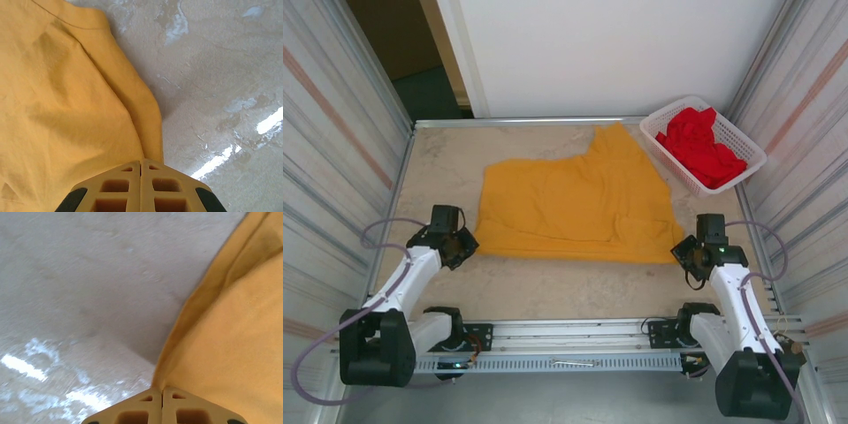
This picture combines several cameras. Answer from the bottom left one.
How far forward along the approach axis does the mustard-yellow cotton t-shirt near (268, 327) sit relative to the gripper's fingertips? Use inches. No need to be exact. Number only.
2
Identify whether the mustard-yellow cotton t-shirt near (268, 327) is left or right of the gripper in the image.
right
